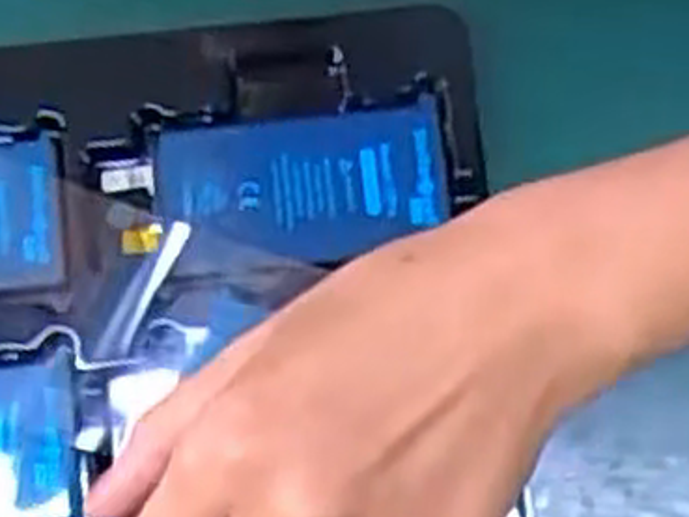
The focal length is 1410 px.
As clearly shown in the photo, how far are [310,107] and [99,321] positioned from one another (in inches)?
3.32

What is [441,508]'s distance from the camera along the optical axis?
0.321 meters

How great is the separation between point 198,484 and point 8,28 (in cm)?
15.9

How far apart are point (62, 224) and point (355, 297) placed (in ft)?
0.331

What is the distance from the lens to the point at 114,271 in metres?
0.394

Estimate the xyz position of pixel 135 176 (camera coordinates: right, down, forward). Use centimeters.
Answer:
(-6.0, -2.3, 40.0)

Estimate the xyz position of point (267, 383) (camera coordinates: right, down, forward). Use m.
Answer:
(-0.018, 0.028, 0.323)

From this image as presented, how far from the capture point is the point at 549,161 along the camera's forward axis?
0.398 m

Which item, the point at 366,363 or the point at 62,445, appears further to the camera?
the point at 62,445

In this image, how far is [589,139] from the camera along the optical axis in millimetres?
397

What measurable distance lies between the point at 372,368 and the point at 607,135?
11.5 cm

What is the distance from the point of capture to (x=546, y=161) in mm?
399

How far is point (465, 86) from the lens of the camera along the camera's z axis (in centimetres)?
40.4

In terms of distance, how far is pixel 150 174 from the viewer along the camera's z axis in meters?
0.400

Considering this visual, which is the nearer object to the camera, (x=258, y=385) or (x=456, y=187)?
(x=258, y=385)

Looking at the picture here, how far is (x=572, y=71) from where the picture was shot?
1.324 feet

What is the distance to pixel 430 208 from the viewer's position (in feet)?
1.290

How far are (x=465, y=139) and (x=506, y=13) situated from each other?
0.136 feet

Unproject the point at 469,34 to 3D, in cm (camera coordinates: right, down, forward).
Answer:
(3.6, -6.5, 40.9)

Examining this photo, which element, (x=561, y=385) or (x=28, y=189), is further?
(x=28, y=189)

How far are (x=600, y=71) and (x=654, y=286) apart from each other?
82 millimetres
